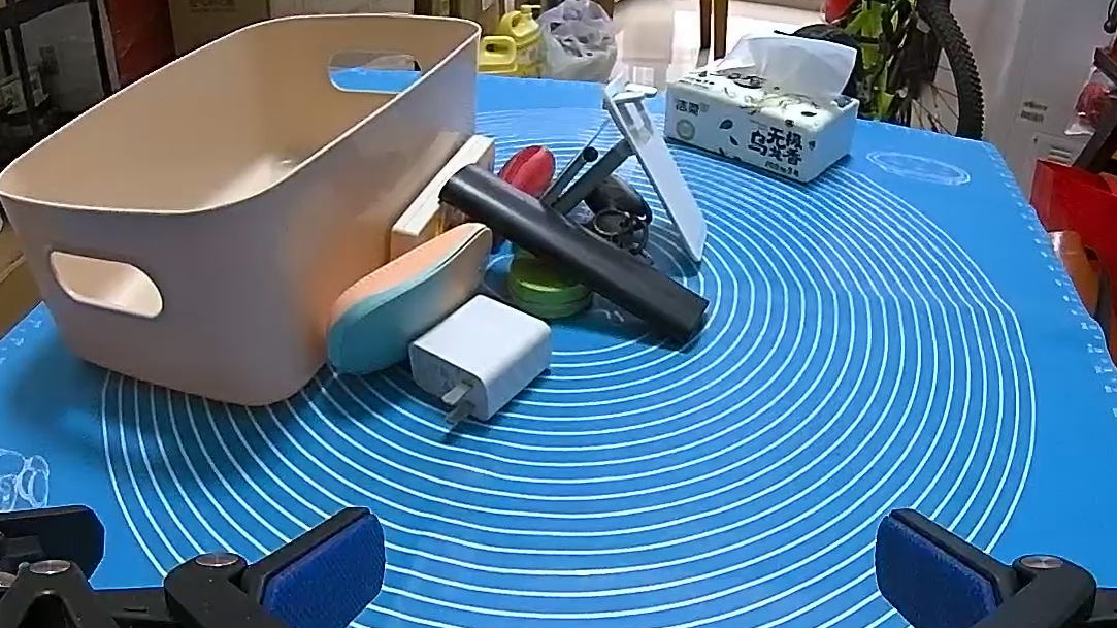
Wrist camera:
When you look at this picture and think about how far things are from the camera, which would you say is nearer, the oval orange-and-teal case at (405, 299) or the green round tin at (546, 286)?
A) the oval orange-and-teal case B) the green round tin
A
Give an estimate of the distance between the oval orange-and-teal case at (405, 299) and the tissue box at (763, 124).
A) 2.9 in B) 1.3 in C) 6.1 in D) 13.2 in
D
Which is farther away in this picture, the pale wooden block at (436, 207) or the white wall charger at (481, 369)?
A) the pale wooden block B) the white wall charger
A
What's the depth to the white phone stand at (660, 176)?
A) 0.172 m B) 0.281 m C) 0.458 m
C
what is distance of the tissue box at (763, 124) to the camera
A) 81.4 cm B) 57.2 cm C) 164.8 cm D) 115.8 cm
B
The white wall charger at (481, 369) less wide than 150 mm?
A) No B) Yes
B
